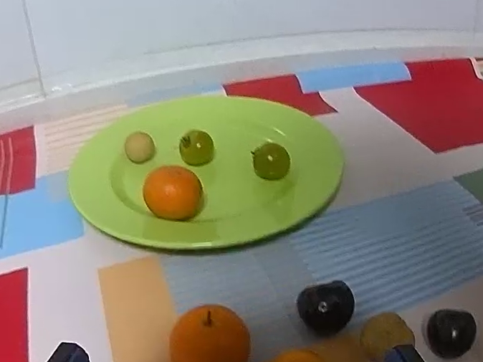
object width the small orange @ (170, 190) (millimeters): 39
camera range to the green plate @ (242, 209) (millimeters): 314
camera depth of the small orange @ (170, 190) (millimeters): 287
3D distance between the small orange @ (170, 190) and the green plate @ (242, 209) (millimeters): 56
